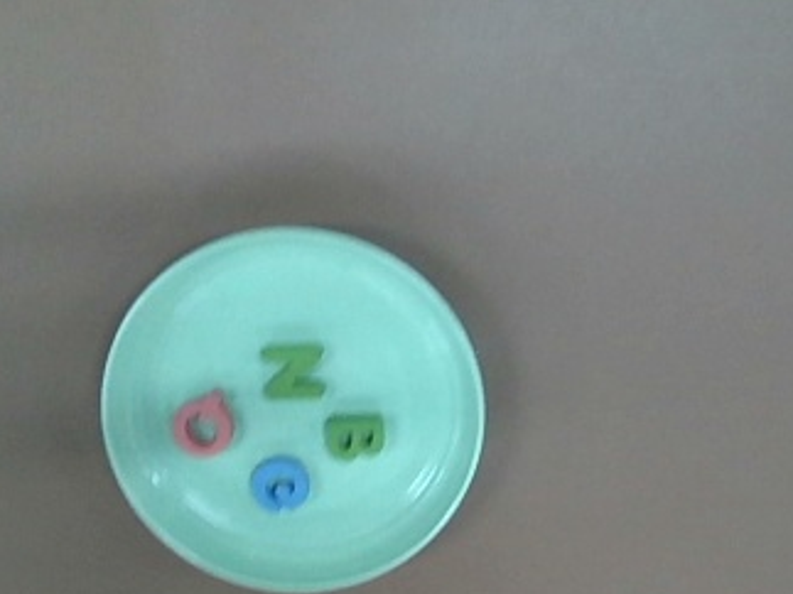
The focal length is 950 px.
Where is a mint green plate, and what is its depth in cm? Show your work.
Position in the image: (337, 364)
Edges: (101, 411), (484, 411)
Apparent size = 484 - 101 = 383 px
Real size ≈ 19.8 cm
Depth = focal length × real size / apparent size = 950 × 19.8 / 383 = 49.1 cm
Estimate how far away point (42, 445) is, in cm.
51.9
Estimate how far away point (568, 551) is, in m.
0.551
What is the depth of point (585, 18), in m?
0.468
